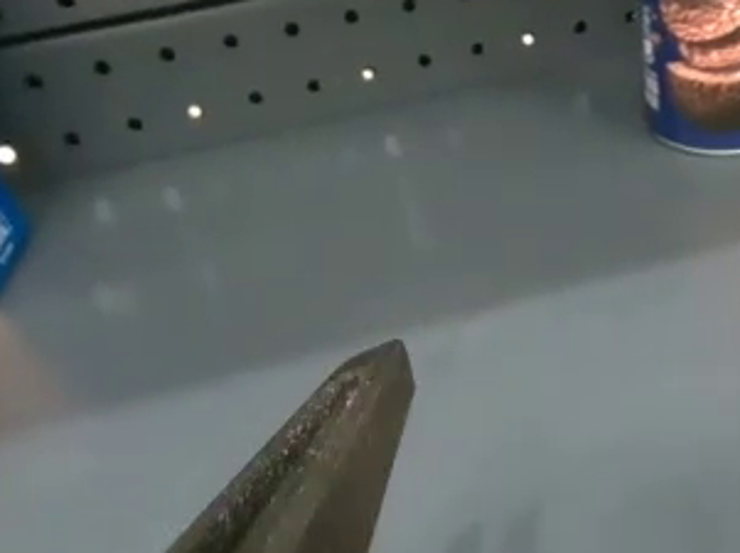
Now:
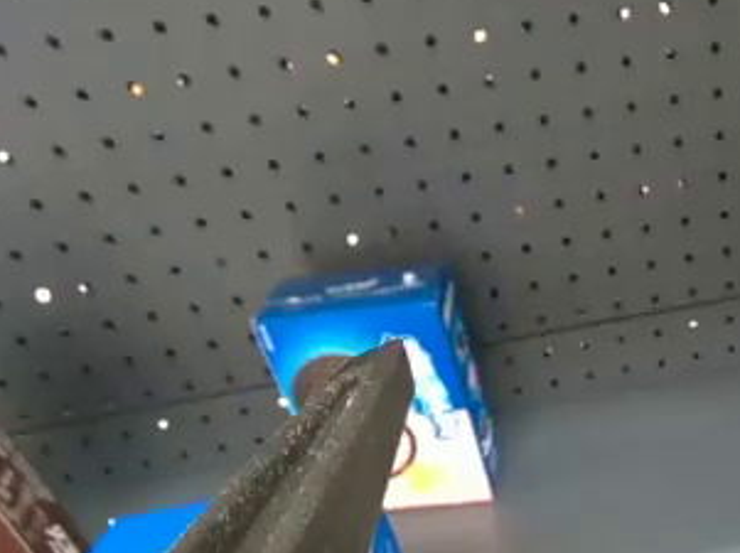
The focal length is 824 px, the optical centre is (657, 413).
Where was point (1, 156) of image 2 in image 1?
out of view
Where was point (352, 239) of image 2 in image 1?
out of view
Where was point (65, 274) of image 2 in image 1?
out of view
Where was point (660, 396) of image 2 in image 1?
[314, 136]
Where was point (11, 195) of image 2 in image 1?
out of view
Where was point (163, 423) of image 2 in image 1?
out of view
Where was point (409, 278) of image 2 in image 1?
out of view
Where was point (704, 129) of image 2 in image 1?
out of view
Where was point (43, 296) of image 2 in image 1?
out of view
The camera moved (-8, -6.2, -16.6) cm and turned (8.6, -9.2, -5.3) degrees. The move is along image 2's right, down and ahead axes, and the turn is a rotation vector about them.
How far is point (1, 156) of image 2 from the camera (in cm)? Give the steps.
Same point in image 1: out of view, so can't triangulate
Estimated depth ≈ 40.7 cm
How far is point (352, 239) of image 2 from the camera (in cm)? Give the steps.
Same point in image 1: out of view, so can't triangulate
Estimated depth ≈ 46.4 cm
